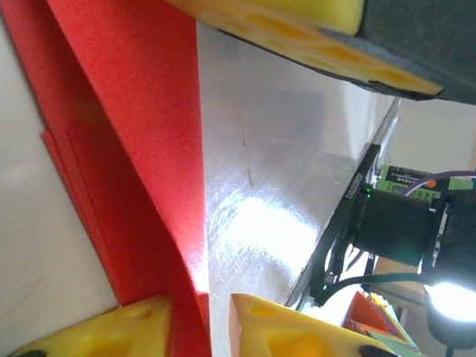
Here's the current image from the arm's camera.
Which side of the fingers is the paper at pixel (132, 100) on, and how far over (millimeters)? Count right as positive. -14
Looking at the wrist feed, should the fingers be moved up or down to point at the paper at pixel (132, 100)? up
